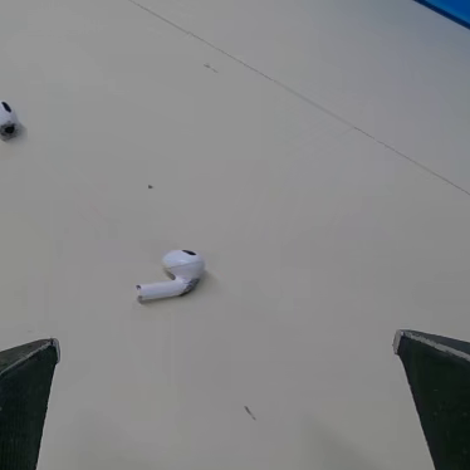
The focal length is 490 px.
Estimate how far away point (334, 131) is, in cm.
27.6
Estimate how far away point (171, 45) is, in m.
0.310
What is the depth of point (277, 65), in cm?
31.2
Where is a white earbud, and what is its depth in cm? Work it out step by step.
Position in the image: (184, 265)
Edges: (155, 299), (195, 254)
Apparent span = √((195 - 155)² + (299 - 254)²) = 60 px
Real span ≈ 2.4 cm
Depth = focal length × real span / apparent span = 490 × 2.4 / 60 = 19.6 cm
